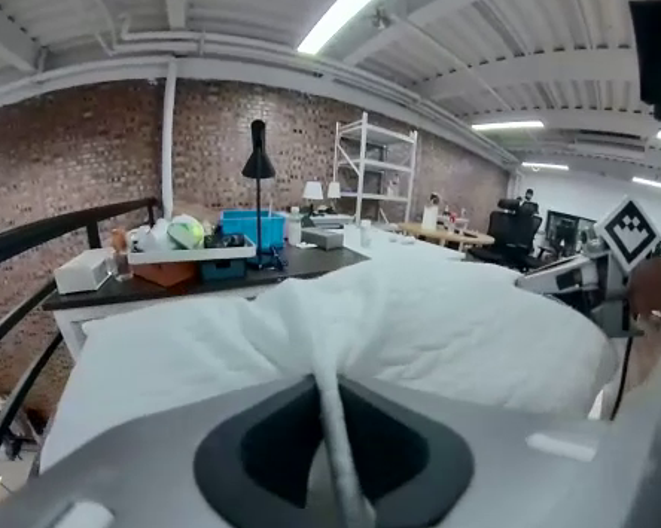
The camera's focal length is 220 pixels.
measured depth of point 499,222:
281.6 centimetres
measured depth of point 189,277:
63.7 centimetres
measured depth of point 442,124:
370.4 centimetres
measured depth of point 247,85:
220.1 centimetres
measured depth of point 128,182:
188.9 centimetres
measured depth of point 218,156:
231.1 centimetres
